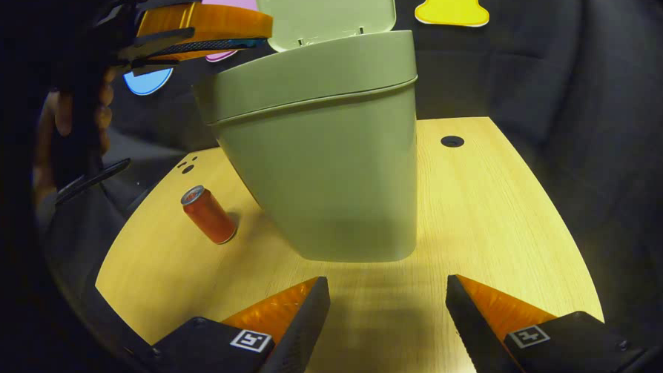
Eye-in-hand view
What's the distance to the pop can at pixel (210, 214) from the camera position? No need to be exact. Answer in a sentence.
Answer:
It's roughly 38 cm from the lens.
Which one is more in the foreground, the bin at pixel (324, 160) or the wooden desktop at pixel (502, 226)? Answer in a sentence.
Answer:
The bin is closest.
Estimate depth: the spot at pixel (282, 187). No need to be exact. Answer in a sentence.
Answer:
That's 23 cm.
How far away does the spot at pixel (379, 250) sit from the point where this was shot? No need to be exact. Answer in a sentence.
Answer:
I'd say 28 cm.
